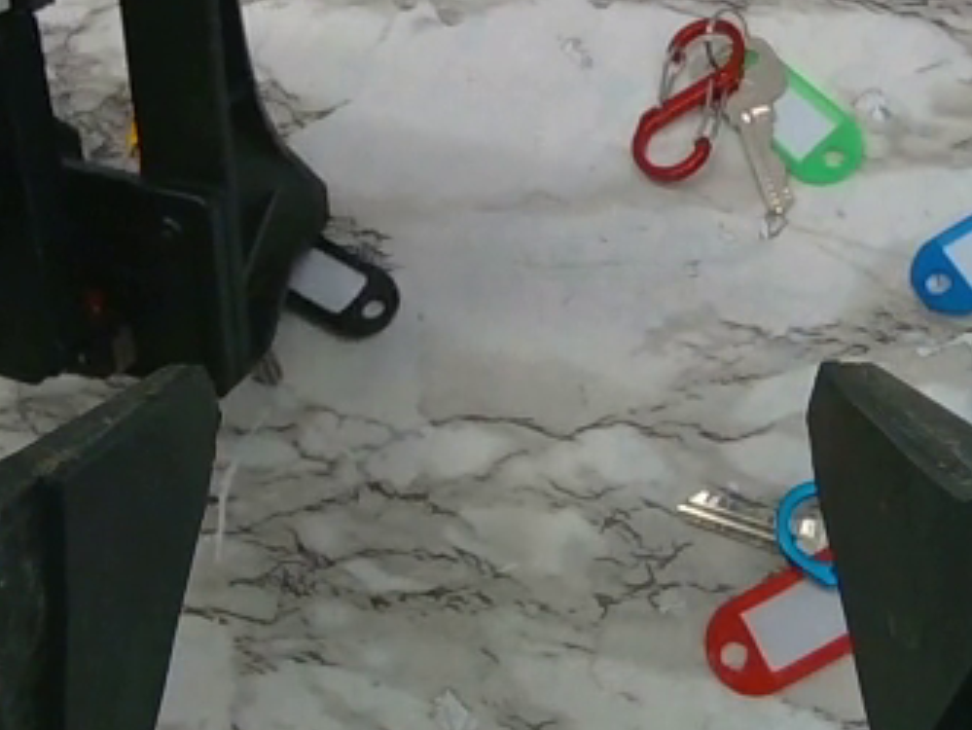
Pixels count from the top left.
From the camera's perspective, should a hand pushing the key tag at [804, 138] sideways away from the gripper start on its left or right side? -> left
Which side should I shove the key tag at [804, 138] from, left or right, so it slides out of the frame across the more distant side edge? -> right
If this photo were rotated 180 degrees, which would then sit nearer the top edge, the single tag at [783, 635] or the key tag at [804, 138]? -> the single tag
